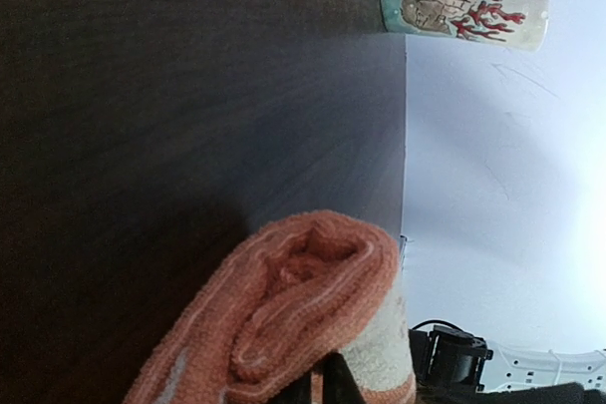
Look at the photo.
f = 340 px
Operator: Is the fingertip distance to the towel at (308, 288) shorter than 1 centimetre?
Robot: No.
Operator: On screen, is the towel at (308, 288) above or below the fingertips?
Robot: Above.
